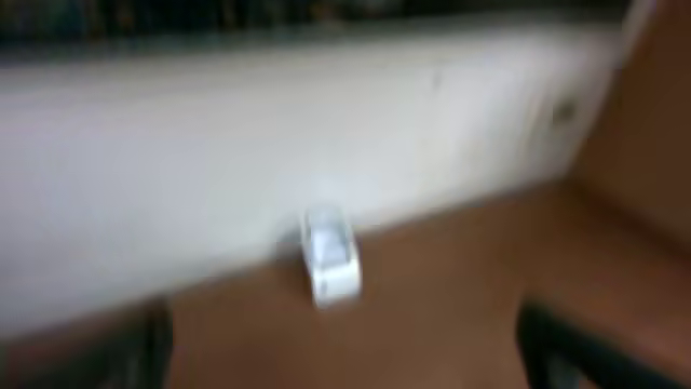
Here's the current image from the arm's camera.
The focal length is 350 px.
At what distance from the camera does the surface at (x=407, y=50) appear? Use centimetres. Approx. 58.1 cm
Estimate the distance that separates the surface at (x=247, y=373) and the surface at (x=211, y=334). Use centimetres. Approx. 10.0 cm
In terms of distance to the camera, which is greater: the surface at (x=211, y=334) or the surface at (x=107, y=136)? The surface at (x=211, y=334)
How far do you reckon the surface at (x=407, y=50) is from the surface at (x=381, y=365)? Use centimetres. Approx. 51.7 cm
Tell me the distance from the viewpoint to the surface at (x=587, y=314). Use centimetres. Approx. 65.6 cm
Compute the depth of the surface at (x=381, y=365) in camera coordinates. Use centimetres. Approx. 56.0 cm
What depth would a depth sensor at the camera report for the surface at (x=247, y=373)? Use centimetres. Approx. 53.9 cm
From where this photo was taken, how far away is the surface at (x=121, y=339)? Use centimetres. Approx. 7.4 cm
